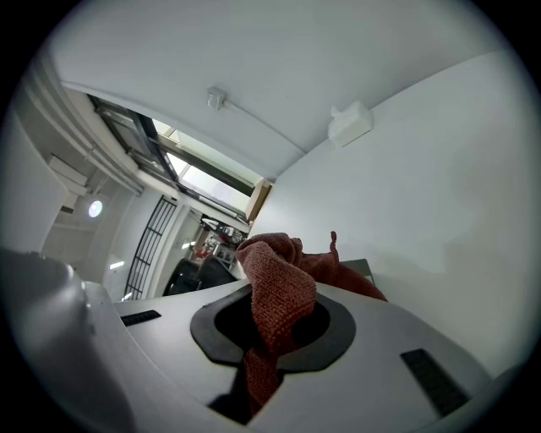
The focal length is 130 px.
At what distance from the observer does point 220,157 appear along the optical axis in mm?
1398

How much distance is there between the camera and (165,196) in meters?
3.569

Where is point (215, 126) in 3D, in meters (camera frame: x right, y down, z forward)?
(-0.322, -0.486, 0.578)

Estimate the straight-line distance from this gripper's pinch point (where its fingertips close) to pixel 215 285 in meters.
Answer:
0.761

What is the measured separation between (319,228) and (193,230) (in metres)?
4.523

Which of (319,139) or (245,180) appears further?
(245,180)

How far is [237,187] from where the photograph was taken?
1.683 metres

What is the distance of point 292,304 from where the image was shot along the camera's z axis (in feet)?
0.196

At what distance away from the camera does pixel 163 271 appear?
337.0 cm

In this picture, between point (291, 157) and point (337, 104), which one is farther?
point (291, 157)

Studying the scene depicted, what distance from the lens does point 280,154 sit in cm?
63.6

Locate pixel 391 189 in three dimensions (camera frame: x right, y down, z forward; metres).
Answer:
(0.161, -0.036, 0.140)

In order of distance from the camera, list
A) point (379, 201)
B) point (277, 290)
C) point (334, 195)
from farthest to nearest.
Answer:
point (334, 195), point (379, 201), point (277, 290)

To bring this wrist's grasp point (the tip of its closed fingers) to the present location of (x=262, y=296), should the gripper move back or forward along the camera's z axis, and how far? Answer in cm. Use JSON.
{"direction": "back", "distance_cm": 4.2}

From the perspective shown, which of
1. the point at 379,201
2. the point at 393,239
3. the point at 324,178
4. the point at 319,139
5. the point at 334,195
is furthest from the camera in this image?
the point at 319,139

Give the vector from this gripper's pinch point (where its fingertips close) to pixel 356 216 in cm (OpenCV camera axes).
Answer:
(13.3, -5.2, 7.5)

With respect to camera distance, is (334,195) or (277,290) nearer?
(277,290)

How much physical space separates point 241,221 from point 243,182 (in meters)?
2.127

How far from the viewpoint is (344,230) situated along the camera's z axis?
0.627 feet

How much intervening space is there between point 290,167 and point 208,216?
3442mm

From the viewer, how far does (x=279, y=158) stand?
665 millimetres

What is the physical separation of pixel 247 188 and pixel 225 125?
1131 millimetres

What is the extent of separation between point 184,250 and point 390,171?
4971 mm

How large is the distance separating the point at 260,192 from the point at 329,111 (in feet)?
1.884

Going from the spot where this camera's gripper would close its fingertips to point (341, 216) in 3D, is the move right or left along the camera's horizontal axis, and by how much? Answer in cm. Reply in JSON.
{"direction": "right", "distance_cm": 12.2}

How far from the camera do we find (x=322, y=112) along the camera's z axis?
0.367 m

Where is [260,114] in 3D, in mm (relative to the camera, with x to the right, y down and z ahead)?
(-62, -433, 463)
